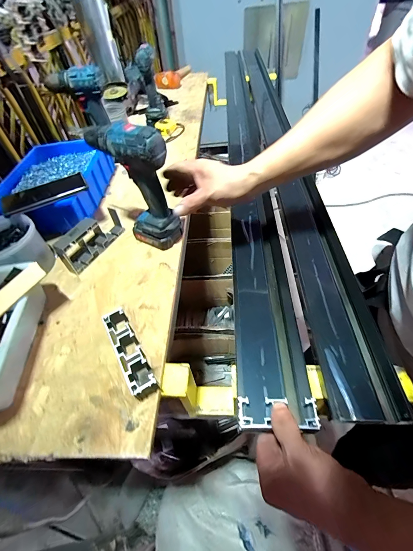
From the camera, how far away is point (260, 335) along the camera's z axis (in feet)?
1.305

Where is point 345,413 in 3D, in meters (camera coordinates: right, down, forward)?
(0.164, 0.162, 0.312)

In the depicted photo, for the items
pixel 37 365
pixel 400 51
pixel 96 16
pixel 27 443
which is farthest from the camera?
pixel 96 16

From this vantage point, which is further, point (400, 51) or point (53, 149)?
point (53, 149)

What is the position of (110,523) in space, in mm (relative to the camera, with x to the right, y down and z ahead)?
(-339, 875, 936)

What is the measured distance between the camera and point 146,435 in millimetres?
323

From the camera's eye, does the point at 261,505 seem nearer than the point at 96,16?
Yes

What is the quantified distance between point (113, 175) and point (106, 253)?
32.2 centimetres

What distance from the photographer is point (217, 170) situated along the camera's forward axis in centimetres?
41.2

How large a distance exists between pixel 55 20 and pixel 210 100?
0.699 meters

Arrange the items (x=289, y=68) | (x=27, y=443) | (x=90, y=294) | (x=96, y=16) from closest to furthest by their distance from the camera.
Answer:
1. (x=27, y=443)
2. (x=90, y=294)
3. (x=96, y=16)
4. (x=289, y=68)

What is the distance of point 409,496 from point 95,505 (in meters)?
1.029

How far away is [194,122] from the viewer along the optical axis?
95.3cm

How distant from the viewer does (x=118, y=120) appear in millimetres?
951

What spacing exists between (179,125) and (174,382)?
2.860 ft

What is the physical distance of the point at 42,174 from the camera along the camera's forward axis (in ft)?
2.199

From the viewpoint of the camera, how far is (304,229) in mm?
525

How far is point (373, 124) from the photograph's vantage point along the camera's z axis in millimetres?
348

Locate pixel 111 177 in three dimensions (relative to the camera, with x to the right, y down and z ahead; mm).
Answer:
(-269, -276, 749)

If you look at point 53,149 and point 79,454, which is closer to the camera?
point 79,454

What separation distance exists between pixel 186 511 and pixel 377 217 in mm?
2141

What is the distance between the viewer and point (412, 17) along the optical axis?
26.9cm

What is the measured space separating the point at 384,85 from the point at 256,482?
3.155ft
